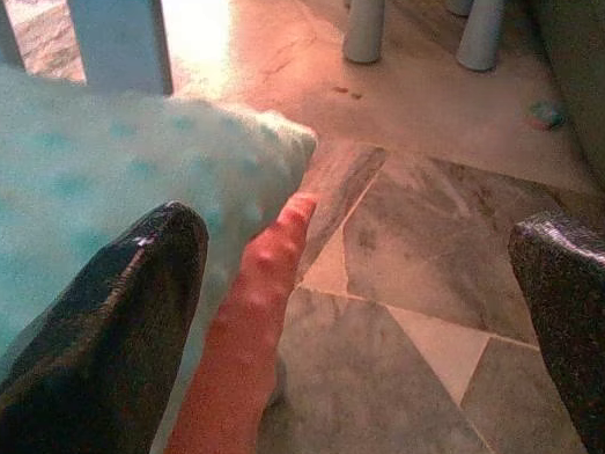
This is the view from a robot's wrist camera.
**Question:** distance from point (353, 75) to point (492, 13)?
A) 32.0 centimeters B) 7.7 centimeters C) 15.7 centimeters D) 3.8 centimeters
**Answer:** A)

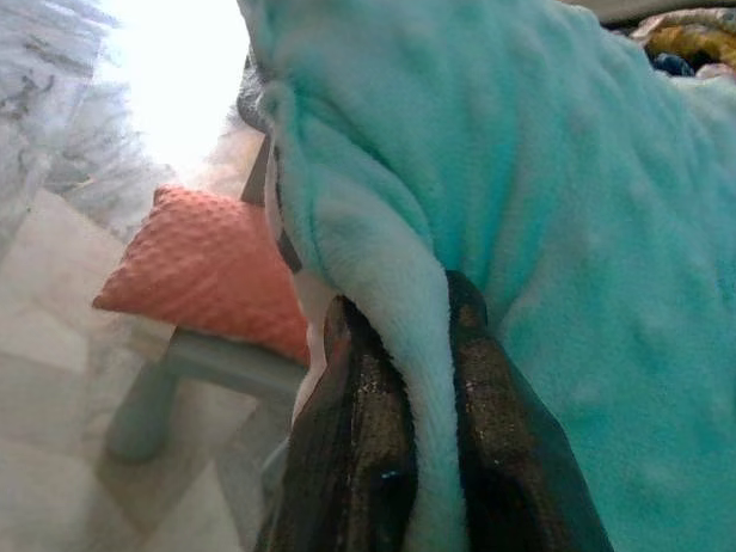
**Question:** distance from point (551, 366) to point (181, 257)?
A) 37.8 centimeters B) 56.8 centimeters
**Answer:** B)

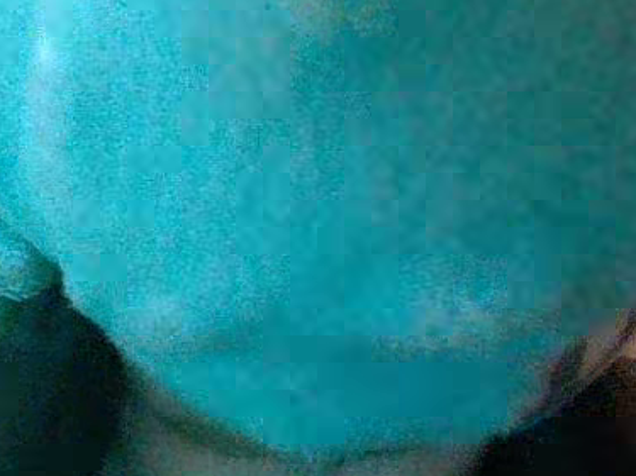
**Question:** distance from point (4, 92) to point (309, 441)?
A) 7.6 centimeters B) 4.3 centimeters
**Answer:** B)

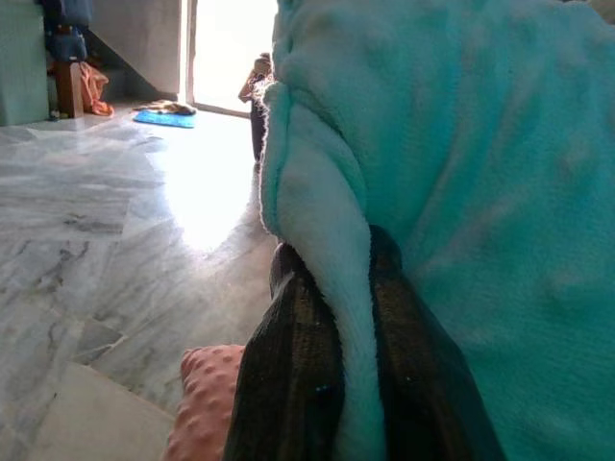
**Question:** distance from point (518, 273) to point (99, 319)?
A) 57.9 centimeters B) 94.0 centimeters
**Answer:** B)

